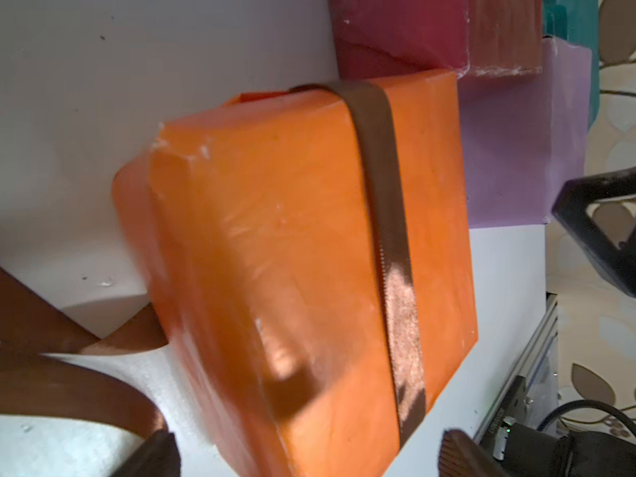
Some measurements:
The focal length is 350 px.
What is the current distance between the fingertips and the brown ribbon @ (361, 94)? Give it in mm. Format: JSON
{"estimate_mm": 101}
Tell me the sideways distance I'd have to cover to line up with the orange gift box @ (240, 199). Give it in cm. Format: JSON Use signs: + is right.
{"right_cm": -1.8}
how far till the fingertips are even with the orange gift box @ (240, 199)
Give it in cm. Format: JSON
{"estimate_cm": 2.3}
